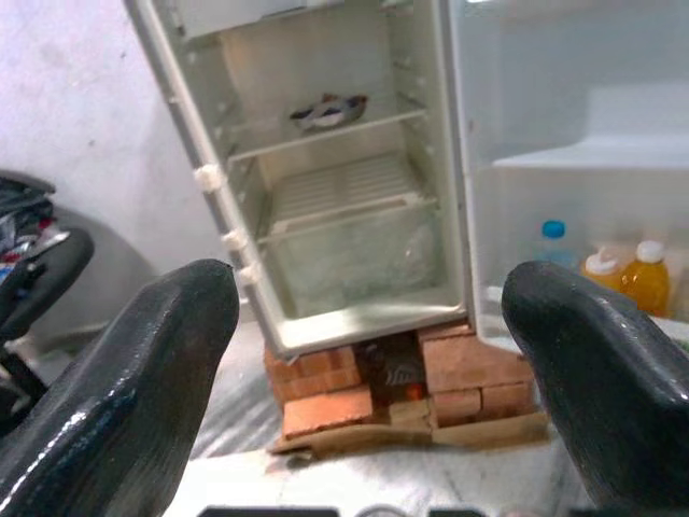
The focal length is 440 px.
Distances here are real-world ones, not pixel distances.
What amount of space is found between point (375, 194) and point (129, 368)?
2.754ft

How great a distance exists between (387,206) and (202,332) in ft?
2.620

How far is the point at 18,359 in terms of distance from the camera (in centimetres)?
111.0

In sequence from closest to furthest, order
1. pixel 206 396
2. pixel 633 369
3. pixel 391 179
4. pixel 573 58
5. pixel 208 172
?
pixel 633 369, pixel 206 396, pixel 573 58, pixel 208 172, pixel 391 179

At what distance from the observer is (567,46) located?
1.714 ft

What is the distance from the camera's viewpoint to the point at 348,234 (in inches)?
34.98

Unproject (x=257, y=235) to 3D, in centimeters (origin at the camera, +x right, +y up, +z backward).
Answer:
(-17.3, 4.6, -87.3)

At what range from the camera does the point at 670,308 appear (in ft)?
1.893

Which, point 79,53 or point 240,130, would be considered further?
point 79,53

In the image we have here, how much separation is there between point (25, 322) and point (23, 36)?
0.640m

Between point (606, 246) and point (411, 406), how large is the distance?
1.880ft

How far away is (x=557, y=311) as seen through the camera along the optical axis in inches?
3.14

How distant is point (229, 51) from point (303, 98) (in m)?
0.177

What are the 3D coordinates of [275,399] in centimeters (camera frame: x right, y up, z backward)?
(-17.8, -35.9, -112.1)

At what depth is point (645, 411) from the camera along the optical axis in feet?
0.198

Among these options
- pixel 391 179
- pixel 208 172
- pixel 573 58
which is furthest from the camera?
pixel 391 179

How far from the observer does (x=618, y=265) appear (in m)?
0.591

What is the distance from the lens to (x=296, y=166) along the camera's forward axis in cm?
105.3

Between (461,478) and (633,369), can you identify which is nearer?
(633,369)

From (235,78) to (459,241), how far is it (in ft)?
1.918

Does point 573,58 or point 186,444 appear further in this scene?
point 573,58

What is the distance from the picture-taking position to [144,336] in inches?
2.56

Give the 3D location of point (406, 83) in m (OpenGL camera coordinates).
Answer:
(0.122, 0.347, -0.865)
